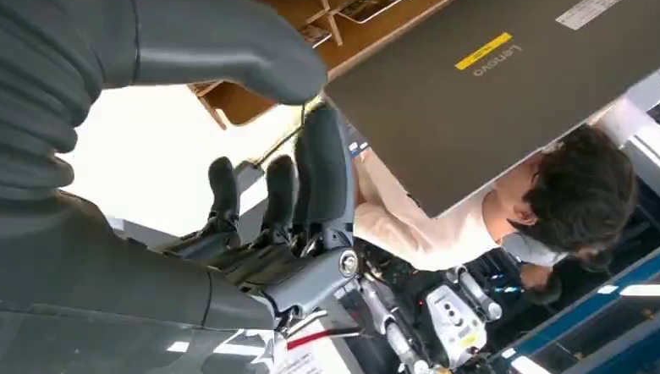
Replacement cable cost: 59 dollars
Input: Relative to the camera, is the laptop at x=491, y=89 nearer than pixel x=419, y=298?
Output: yep
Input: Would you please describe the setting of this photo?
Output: It appears to be an indoor workspace or lab with bright lights and robotic equipment in the background.
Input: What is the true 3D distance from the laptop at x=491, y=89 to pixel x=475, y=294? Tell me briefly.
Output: The estimated distance from pixel x=475, y=294 to the laptop at x=491, y=89 is 2.0 m.
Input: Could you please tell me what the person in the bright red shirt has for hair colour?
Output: The shirt is actually white or pale; the hair is dark.
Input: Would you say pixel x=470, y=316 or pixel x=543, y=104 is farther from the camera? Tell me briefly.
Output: Between pixel x=470, y=316 and pixel x=543, y=104, the greater distance from the camera belongs to pixel x=470, y=316.
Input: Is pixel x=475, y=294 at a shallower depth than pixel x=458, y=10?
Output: nope
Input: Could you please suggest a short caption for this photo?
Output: A robot's dark hand reaches out near a laptop, with a dark-haired person behind it.
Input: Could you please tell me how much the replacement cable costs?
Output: The replacement cable costs 59 dollars.
